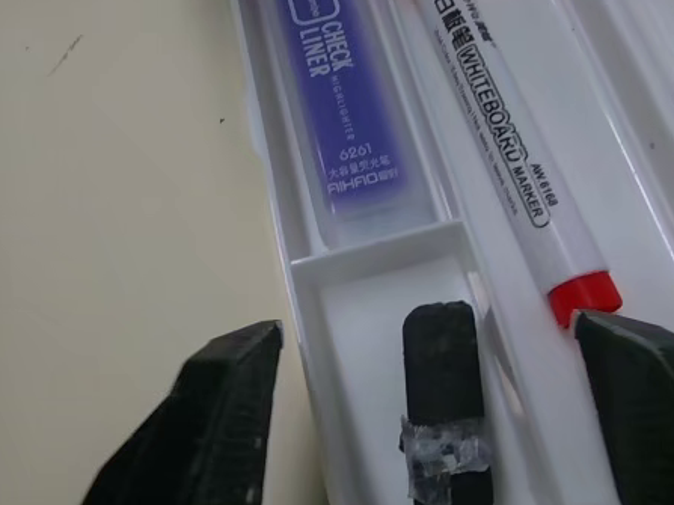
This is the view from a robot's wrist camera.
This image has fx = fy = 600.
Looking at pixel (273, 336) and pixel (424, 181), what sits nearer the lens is pixel (273, 336).
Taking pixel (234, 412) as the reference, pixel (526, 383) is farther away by 4 cm.
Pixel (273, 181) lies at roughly 14 cm from the camera.
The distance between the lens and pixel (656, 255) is 12 cm.
